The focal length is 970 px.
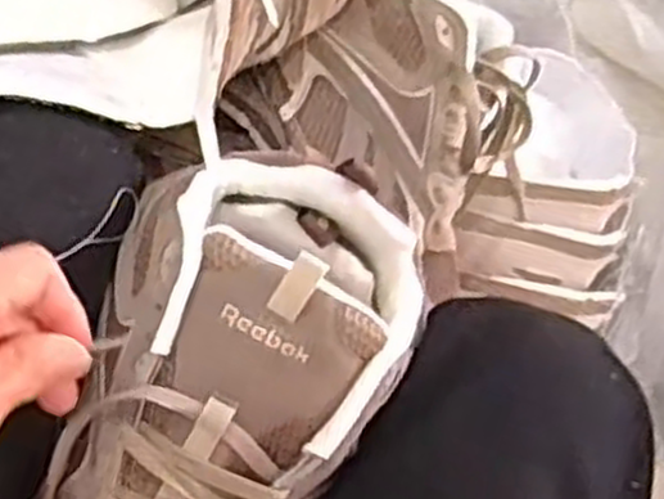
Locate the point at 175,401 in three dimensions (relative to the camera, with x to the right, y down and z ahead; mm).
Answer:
(-58, 56, 354)

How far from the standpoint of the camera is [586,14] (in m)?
0.926

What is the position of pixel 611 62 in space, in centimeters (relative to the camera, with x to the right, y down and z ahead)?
(23.6, -16.8, 95.2)

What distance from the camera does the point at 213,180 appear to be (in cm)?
39.5

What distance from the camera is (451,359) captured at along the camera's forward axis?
382mm

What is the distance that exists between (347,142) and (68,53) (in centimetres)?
14.0

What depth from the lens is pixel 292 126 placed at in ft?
1.550

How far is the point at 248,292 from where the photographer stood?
34.8cm

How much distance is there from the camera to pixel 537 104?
777 millimetres

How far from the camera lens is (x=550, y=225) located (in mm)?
607

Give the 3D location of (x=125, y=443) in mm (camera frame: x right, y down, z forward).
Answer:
(-78, 73, 361)

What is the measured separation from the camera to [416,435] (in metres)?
0.379

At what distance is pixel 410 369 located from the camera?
0.387 metres

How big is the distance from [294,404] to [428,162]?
0.593 feet
